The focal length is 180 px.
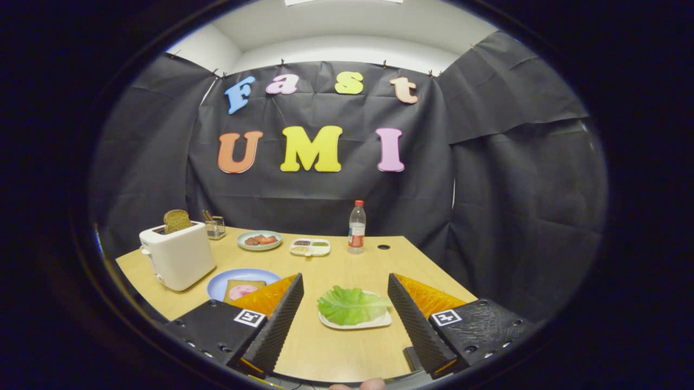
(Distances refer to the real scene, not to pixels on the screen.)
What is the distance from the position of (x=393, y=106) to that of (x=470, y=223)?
94.0 cm

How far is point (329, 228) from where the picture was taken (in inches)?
39.01

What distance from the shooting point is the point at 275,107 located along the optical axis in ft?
2.918

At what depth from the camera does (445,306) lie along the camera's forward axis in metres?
0.076

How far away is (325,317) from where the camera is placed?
0.264 m

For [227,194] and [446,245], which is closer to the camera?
[227,194]

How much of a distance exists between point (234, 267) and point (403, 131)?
113.6 centimetres

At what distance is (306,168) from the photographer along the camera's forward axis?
3.155 ft

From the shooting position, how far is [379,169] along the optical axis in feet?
3.240

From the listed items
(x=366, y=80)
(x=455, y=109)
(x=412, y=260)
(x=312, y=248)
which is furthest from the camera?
(x=366, y=80)

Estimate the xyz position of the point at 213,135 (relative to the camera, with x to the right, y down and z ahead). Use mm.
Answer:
(-936, -495, 810)

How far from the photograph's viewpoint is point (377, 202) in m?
1.015

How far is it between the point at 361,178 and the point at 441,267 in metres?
0.874

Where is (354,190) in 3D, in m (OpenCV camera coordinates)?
(0.013, -0.056, 0.988)

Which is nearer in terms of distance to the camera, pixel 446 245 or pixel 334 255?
pixel 334 255

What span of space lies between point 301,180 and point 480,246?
1087 millimetres

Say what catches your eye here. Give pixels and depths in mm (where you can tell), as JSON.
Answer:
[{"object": "small white tray", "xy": [379, 321], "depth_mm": 250}, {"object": "blue plate", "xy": [242, 274], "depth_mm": 368}, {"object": "bread slice", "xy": [177, 220]}, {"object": "white toaster", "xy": [177, 256]}]

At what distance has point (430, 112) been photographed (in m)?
0.948
